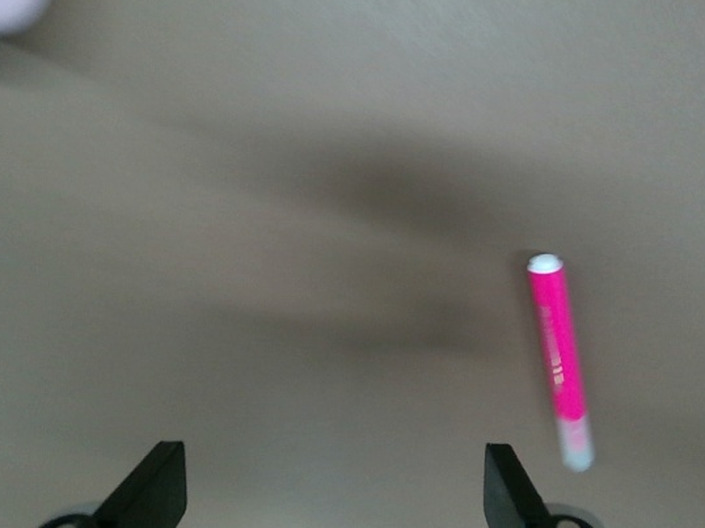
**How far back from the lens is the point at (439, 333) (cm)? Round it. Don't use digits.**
twenty-eight centimetres

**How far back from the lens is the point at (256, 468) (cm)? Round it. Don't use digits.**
thirty-three centimetres

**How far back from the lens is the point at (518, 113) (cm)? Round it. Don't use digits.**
twenty-four centimetres

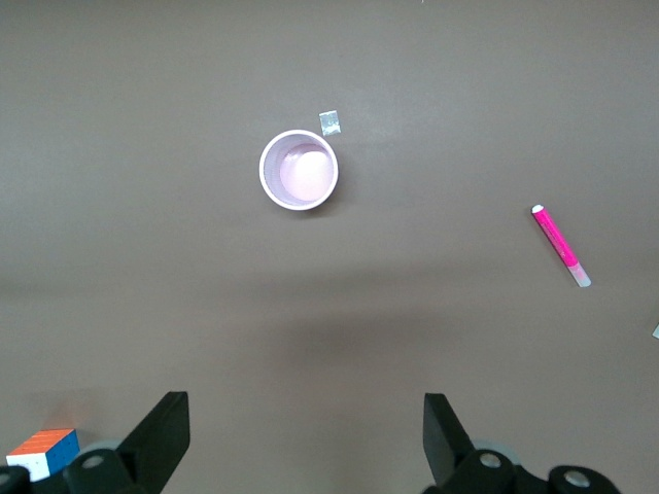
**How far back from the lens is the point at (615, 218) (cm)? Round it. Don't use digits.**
fifty-three centimetres

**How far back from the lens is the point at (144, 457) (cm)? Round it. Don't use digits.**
twelve centimetres

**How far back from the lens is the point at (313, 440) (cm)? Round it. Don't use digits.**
sixty-one centimetres

